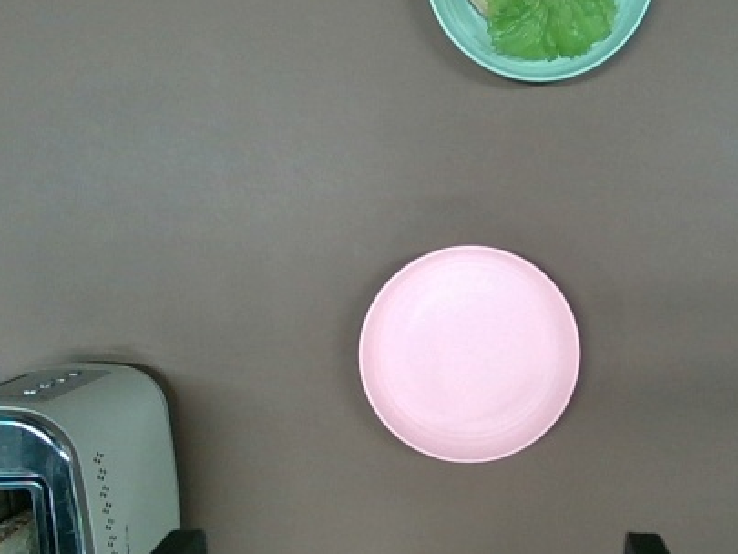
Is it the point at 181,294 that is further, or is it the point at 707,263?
the point at 181,294

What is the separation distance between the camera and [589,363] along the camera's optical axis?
0.638 metres

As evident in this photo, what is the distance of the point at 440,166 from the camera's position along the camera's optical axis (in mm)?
640

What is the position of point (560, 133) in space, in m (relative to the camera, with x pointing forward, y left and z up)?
(0.624, -0.172, 0.129)

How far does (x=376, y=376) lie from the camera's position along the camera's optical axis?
2.123 feet

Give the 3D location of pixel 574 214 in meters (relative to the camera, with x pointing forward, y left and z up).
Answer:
(0.628, -0.187, 0.057)

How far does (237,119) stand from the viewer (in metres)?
0.658

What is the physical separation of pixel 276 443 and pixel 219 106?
31.5 centimetres

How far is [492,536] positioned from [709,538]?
0.212 metres

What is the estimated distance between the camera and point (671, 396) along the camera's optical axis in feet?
2.070

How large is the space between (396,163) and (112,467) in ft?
1.134

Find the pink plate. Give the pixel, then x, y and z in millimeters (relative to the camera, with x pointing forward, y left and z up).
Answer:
(471, 354), at (646, -95, -72)

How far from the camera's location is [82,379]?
24.61 inches

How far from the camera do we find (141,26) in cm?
66.1

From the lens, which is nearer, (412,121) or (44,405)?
(44,405)

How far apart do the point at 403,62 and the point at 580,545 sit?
483mm

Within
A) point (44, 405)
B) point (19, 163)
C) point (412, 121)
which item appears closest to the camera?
point (44, 405)

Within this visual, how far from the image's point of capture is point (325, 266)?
66.1 cm
